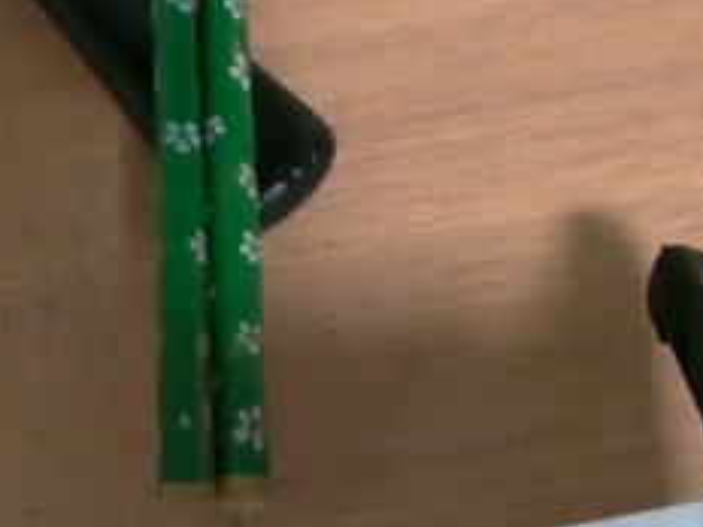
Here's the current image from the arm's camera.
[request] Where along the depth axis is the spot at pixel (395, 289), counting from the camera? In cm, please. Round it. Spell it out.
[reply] Sixteen centimetres
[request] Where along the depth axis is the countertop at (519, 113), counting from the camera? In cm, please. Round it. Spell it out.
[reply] Seventeen centimetres
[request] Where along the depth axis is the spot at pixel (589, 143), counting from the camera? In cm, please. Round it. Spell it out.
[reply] Seventeen centimetres
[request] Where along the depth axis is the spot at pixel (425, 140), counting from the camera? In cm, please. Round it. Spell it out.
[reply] Sixteen centimetres
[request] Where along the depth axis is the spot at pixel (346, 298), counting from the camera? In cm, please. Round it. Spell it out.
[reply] Sixteen centimetres
